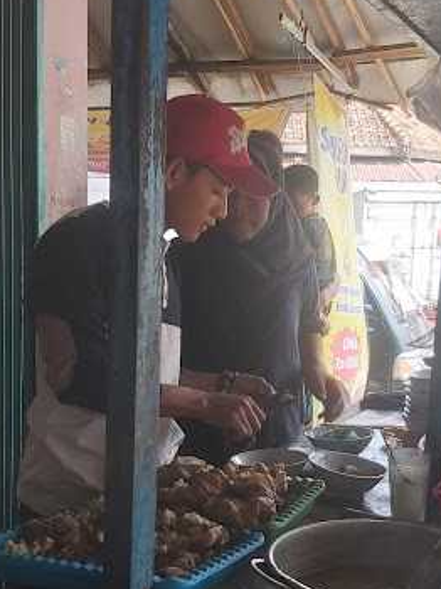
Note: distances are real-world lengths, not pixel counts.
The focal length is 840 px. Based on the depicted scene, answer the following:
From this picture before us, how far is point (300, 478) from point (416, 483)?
311 millimetres

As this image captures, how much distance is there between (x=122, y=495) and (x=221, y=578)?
1.18 ft

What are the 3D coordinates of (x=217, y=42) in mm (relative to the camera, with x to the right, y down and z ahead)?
(-21, -2135, 7493)

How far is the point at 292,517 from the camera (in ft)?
5.90

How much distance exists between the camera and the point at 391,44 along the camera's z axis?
23.1ft

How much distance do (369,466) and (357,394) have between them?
5015mm

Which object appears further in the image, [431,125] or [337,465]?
[431,125]

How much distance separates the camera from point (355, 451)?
8.70 feet

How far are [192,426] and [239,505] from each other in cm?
120

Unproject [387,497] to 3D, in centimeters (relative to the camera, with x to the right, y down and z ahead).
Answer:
(47, 57, 231)

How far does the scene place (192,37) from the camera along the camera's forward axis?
7470 mm

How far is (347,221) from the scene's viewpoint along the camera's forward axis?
7115 millimetres

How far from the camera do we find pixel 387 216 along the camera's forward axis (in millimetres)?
14906

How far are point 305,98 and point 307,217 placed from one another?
2336 mm

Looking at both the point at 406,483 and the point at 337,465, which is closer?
the point at 406,483

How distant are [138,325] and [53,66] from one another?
2665 millimetres

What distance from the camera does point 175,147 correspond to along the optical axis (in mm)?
2040

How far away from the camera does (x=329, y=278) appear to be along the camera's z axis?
5.82m

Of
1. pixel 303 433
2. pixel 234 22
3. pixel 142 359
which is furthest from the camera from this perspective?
pixel 234 22

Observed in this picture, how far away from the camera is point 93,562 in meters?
1.46

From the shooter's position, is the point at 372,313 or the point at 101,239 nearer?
the point at 101,239

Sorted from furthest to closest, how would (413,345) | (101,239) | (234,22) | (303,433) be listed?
(413,345) > (234,22) > (303,433) > (101,239)

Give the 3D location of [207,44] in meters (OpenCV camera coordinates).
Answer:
(-0.11, -2.13, 7.53)
